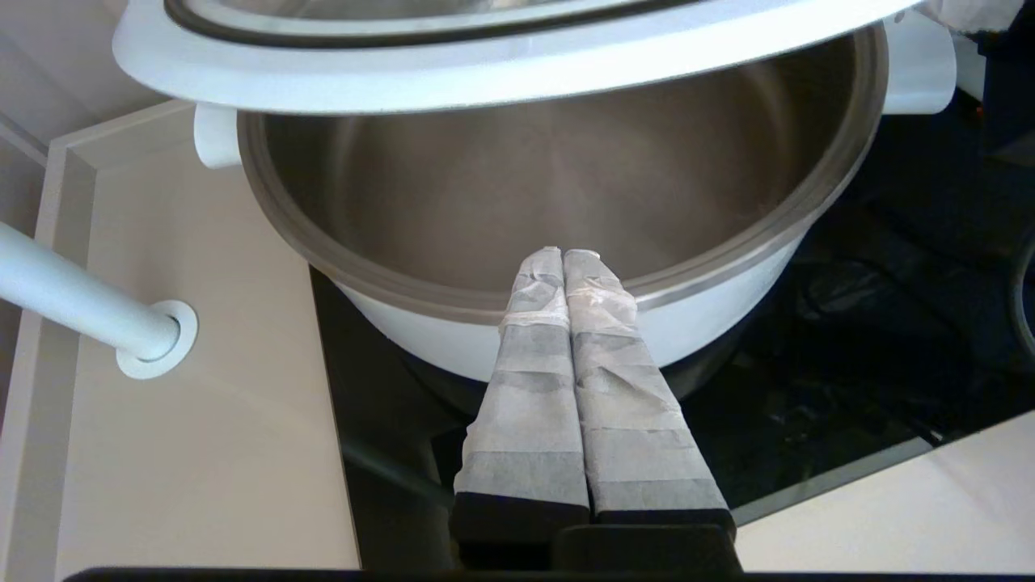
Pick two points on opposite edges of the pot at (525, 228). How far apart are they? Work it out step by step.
Real size ≈ 22.0 cm
Endpoints: (307, 258), (845, 185)
Apparent size = √((845 − 307)² + (258 − 185)²) = 543 px
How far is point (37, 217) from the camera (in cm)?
42.3
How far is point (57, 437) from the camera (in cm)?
31.6
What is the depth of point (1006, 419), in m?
0.266
